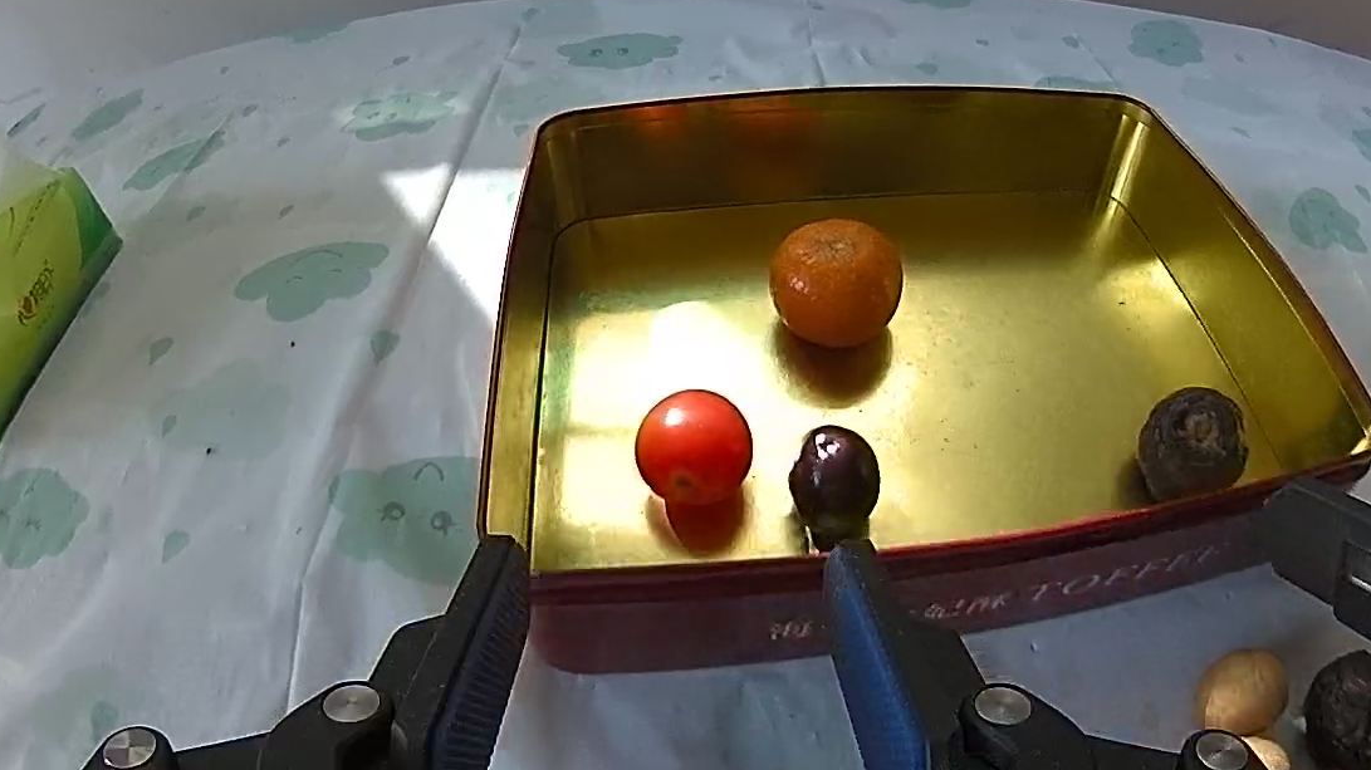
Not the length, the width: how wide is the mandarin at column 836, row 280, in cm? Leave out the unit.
4.1

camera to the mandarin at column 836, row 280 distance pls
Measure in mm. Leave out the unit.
224

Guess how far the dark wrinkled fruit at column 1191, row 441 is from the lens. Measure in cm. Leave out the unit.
18.2

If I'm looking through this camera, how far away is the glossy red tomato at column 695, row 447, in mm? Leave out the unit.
191

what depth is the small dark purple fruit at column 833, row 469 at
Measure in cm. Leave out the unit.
18.7

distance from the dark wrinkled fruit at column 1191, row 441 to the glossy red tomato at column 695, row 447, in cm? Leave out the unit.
14.1

